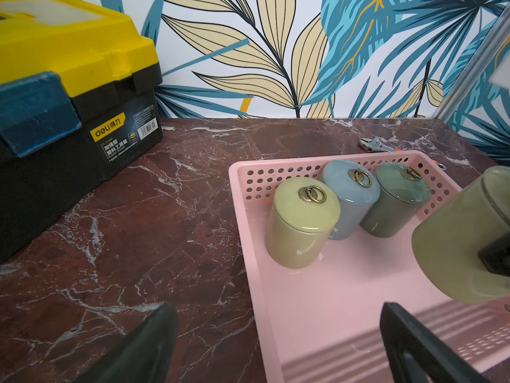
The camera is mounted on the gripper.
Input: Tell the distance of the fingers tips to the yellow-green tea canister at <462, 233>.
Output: 6.3 in
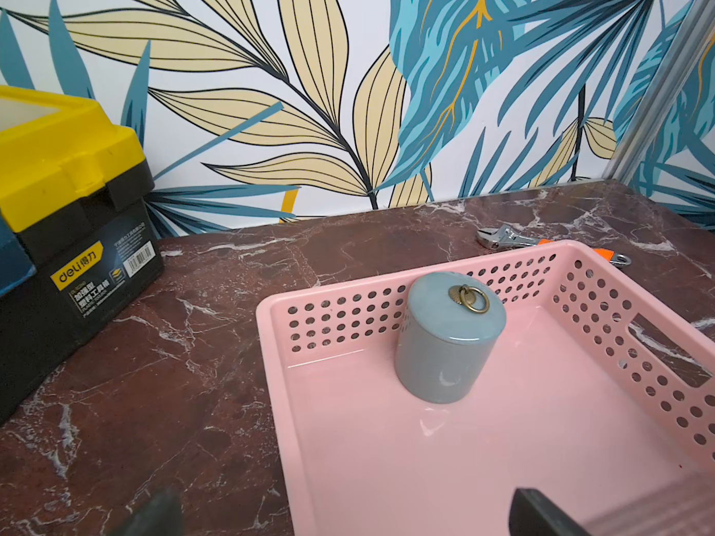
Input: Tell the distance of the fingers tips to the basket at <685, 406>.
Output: 13.6 in
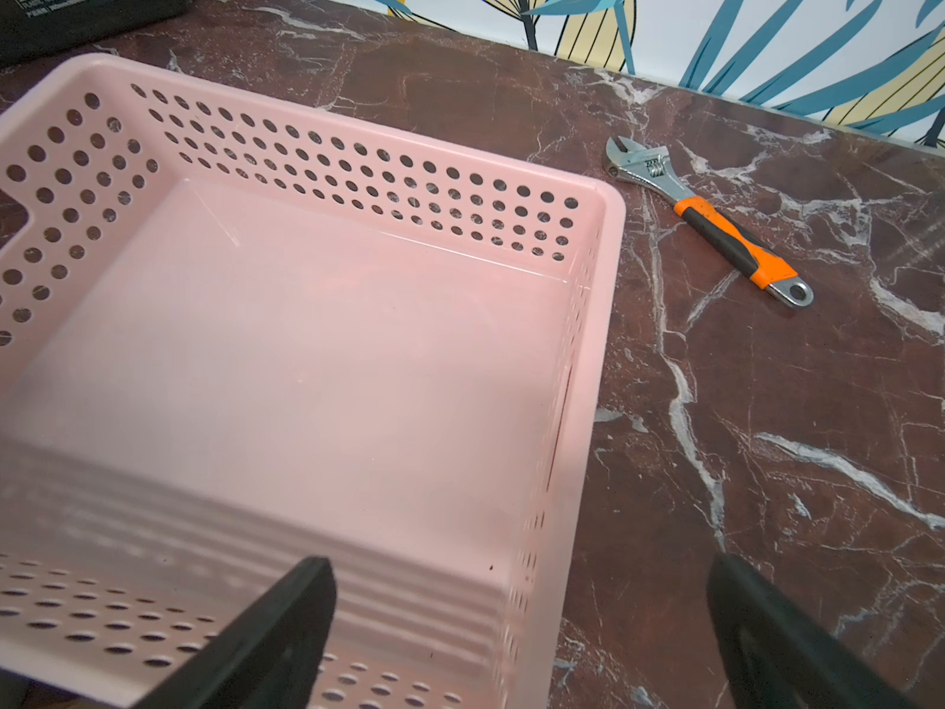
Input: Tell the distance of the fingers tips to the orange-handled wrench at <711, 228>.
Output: 12.0 in
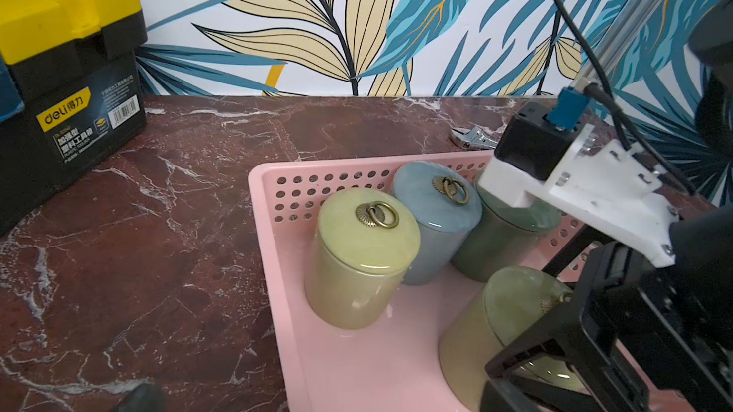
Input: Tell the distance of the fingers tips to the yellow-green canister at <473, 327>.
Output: 7.1 in
